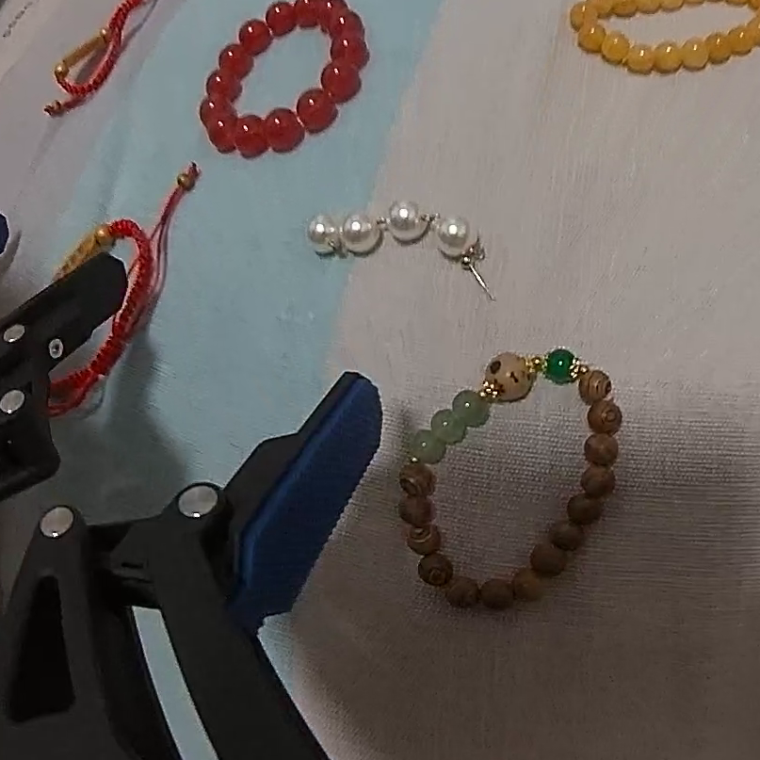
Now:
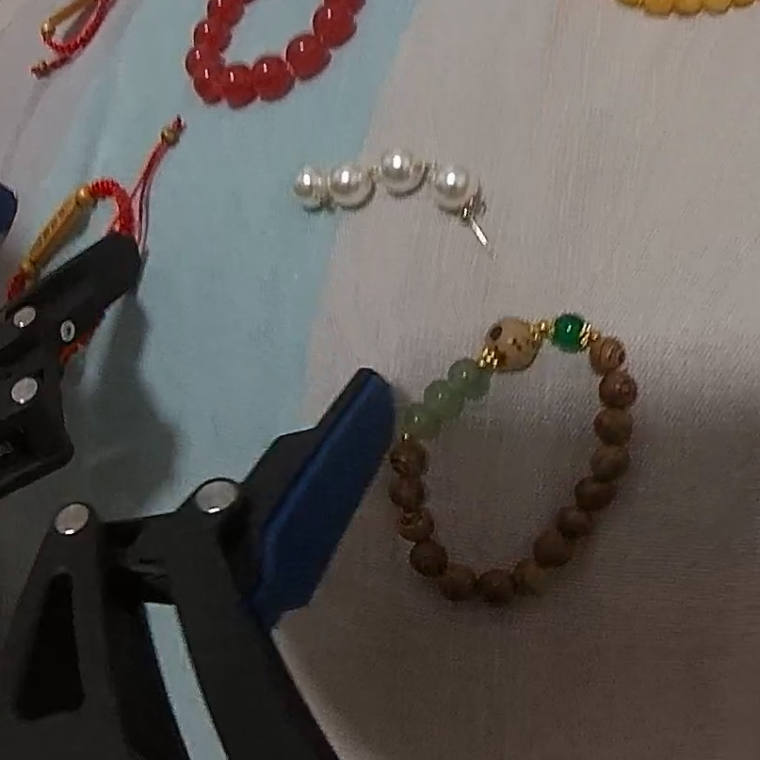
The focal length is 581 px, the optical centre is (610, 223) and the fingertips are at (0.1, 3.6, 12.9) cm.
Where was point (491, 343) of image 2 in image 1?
[490, 376]
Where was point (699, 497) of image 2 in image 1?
[680, 513]
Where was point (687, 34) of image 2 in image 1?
[667, 90]
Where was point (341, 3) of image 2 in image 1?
[346, 60]
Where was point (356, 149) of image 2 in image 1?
[365, 200]
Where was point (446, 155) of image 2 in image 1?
[448, 207]
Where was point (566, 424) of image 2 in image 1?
[558, 448]
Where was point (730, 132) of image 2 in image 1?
[706, 182]
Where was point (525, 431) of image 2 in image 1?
[522, 455]
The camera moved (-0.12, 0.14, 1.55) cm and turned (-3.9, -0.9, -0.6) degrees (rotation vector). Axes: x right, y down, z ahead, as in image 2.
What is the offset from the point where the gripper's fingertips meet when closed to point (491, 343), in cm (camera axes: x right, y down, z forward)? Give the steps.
In image 1: (490, 376)
Lens distortion: too large to triangulate
Depth: about 12.4 cm
Right of the camera = (x - centre x) * depth / focal length = (491 - 610) * 12.4 / 581 = -2.5 cm
Down from the camera = (y - centre y) * depth / focal length = (343 - 223) * 12.4 / 581 = 2.6 cm
Offset = (right, down, depth) - fingertips = (-2.5, 2.6, 12.4) - (0.1, 3.6, 12.9) = (-2.6, -1.0, -0.5) cm
Would the fingertips close on that exact spot? maybe
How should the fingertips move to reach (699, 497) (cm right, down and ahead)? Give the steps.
In image 1: (680, 513)
Lens distortion: too large to triangulate
Depth: about 11.7 cm
Right of the camera: about 1.9 cm
Down from the camera: about 6.1 cm
Offset = (right, down, depth) - fingertips = (1.9, 6.1, 11.7) - (0.1, 3.6, 12.9) = (1.8, 2.5, -1.2) cm
Would the fingertips close on that exact spot? no
